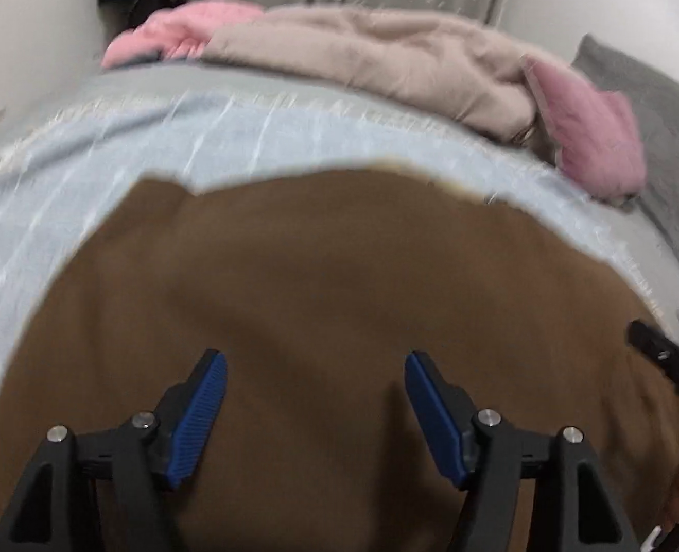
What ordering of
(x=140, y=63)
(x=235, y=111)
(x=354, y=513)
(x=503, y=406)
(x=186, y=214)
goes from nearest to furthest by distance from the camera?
1. (x=354, y=513)
2. (x=503, y=406)
3. (x=186, y=214)
4. (x=235, y=111)
5. (x=140, y=63)

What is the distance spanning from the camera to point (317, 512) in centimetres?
9.2

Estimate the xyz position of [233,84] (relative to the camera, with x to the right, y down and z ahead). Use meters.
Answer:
(-0.182, -0.342, 0.468)

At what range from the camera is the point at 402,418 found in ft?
0.397

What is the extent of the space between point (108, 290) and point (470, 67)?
0.782m

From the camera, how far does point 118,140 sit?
28.8 centimetres

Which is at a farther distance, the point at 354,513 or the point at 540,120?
the point at 540,120

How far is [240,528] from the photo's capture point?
0.081m

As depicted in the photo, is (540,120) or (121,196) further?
(540,120)

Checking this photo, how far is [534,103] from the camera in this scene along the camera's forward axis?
23.16 inches

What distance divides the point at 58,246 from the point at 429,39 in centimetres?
81.8

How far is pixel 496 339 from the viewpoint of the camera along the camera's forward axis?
160mm

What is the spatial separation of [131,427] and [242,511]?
0.053m

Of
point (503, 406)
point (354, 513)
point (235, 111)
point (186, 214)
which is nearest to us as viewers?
point (354, 513)

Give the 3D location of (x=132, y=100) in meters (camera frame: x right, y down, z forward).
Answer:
(-0.324, -0.285, 0.370)

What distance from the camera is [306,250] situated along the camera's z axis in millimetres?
174

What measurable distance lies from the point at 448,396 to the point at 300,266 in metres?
0.103

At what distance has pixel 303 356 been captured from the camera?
13.2 cm

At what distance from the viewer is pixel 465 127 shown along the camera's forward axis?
1.946 ft

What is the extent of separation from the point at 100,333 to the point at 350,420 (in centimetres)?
12.1

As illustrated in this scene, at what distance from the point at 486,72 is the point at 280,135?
57.3cm

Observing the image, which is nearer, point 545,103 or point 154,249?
point 154,249

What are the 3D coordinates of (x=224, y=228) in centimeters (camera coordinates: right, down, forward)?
(-6.8, -2.9, 18.0)
